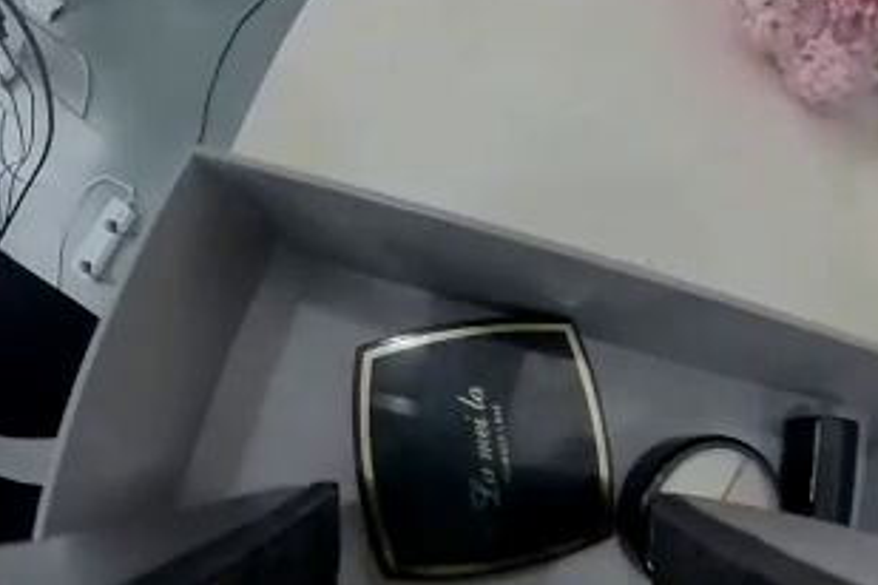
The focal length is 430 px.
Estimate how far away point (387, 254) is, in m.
0.113
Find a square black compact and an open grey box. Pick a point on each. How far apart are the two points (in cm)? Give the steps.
Square black compact: pixel (481, 444), depth ≈ 10.4 cm
Open grey box: pixel (171, 347), depth ≈ 9.9 cm
Offset in the image plane ≈ 8.6 cm
Depth offset = 10.4 − 9.9 = 0.5 cm
Distance = √(offset in the image plane² + depth offset²) = √(8.6² + 0.5²) = 8.6 cm
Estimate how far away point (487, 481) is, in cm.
10.1
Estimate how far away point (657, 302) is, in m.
0.092
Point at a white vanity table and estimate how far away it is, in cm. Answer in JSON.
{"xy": [518, 86], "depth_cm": 16.2}
